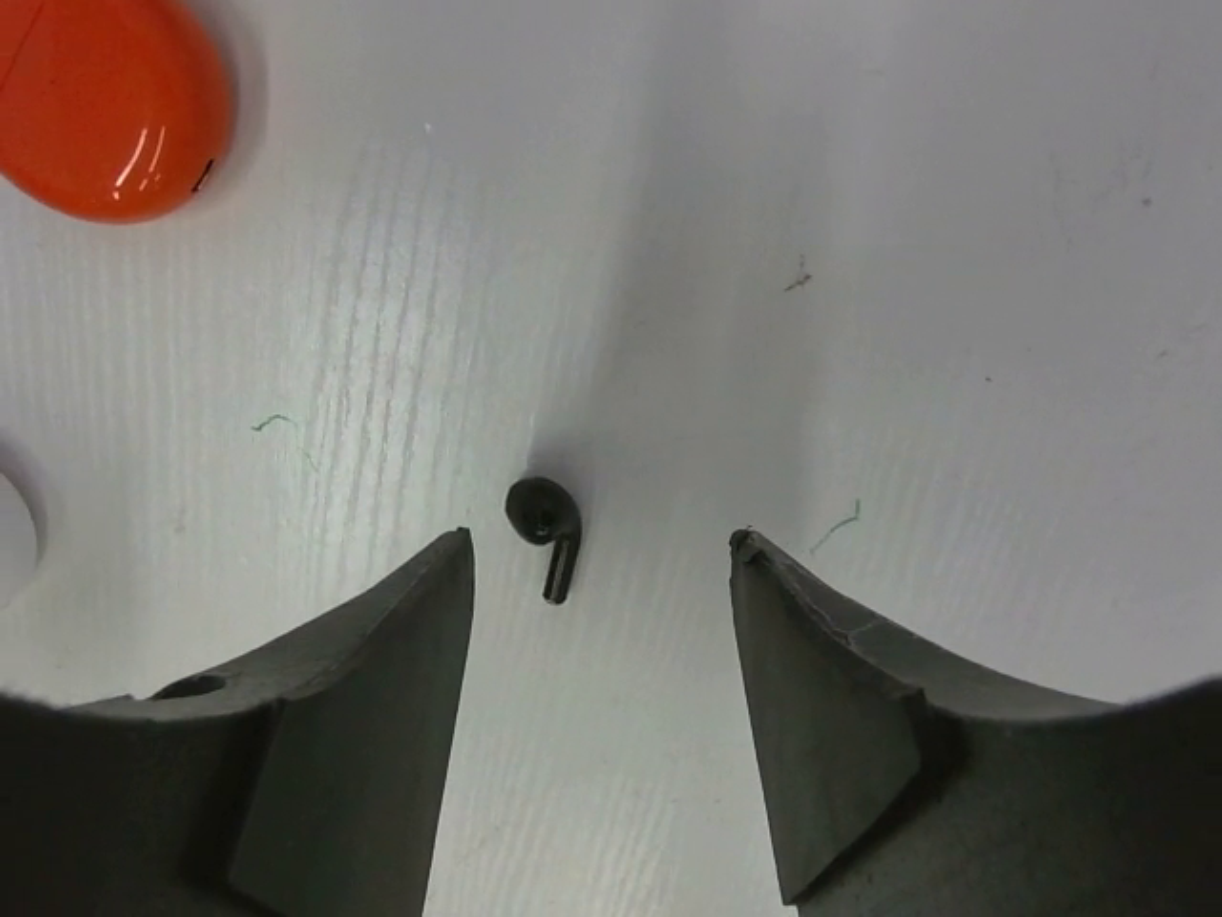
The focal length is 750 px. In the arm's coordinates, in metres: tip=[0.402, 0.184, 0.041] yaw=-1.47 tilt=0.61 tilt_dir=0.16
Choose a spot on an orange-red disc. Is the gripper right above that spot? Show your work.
Orange-red disc: at (117, 100)
Going straight down, the gripper lands at: (607, 499)
Error right in the image ≈ -0.089 m
Error up in the image ≈ 0.084 m
Image right, in the arm's axes = (cos(yaw), sin(yaw)) = (cos(-1.47), sin(-1.47)) = (0.101, -0.995)
Image up, in the arm's axes = (-sin(yaw), cos(yaw)) = (0.995, 0.101)
Move = error right * image right + error up * image up = -0.089 * (0.101, -0.995) + 0.084 * (0.995, 0.101) = (0.075, 0.097) m
Target = tip + move = (0.402, 0.184) + (0.075, 0.097) = (0.477, 0.281) m
Length of the move = sqrt(0.075^2 + 0.097^2) = 0.123 m
Lined up (within 0.02 m)? 0.123 >= 0.02, so no
